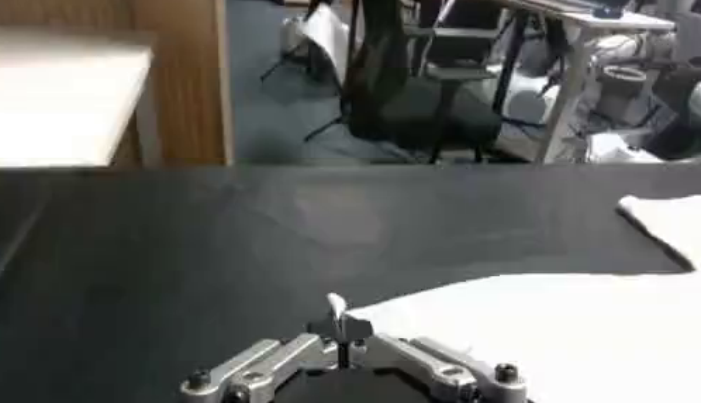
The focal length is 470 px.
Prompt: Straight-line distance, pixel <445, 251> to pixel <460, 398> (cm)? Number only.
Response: 26.1

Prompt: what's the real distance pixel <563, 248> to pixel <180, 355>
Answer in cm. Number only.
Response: 32.3

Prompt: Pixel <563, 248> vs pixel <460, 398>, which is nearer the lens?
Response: pixel <460, 398>

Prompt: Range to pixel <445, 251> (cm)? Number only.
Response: 39.1

